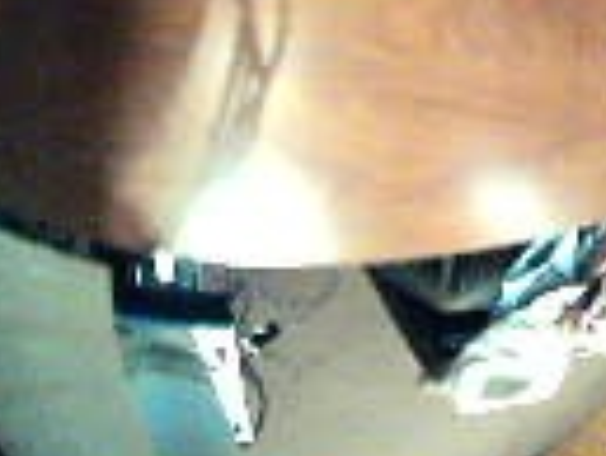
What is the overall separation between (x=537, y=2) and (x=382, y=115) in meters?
0.142

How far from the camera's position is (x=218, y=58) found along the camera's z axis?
17.5 centimetres

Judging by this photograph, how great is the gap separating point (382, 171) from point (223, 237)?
0.104m

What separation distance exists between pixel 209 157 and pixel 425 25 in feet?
0.468

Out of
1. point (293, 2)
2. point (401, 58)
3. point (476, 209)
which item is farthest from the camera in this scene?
point (476, 209)

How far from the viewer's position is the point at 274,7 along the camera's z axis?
0.163 meters

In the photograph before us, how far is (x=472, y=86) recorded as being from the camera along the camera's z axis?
0.662 ft

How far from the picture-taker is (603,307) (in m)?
0.673

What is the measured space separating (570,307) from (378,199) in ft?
1.853

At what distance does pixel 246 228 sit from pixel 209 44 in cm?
10.4

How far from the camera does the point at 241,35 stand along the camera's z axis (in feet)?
0.556

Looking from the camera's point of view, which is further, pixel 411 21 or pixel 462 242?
pixel 462 242

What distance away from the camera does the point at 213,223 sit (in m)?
0.226

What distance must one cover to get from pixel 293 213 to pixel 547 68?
8.24 inches

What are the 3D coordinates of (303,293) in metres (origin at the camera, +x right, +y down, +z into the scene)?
(-0.008, 0.214, 1.299)

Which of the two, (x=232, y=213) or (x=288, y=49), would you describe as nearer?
(x=288, y=49)

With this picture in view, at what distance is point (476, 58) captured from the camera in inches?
7.52

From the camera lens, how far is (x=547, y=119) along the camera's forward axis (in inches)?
9.04

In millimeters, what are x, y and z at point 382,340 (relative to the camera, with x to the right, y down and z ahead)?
(279, 465, 1539)

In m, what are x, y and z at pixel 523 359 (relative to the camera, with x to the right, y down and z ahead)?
(0.349, 0.275, 0.603)

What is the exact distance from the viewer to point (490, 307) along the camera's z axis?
2.024 ft

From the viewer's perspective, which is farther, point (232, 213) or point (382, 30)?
point (232, 213)

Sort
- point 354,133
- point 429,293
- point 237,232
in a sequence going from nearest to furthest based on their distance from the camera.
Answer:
point 354,133, point 237,232, point 429,293
